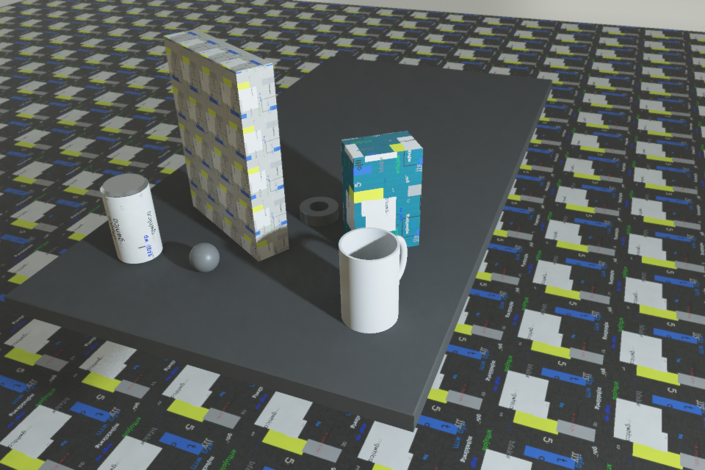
Q1. Please estimate how far the can at column 131, row 218 lies from the ball at column 204, row 257. Roughly is fine.
A1. about 117 mm

Q2. Please estimate how far the mug at column 371, row 278 lies from point column 219, row 164. Roughly is fine.
A2. about 317 mm

Q3. Please estimate how far point column 197, row 175 lies from point column 418, row 244. Roughly is fine.
A3. about 371 mm

Q4. Please estimate how far point column 34, row 241 lies from point column 45, row 219. Roughly is fine.
A4. about 154 mm

Q5. Please estimate how far point column 407, row 192 lies from point column 479, row 189. Roughly is fine.
A5. about 247 mm

Q6. Depth check: which is nearer the camera, point column 34, row 241 or the can at column 131, row 218?
A6. the can at column 131, row 218

Q7. Depth check: is the mug at column 371, row 278 in front of point column 479, row 189 from the camera's point of view? Return a boolean.
A7. true

Q8. Please tell me the depth of the ball at column 204, row 257 as seen from the camera. Roughly is fine.
A8. about 910 mm

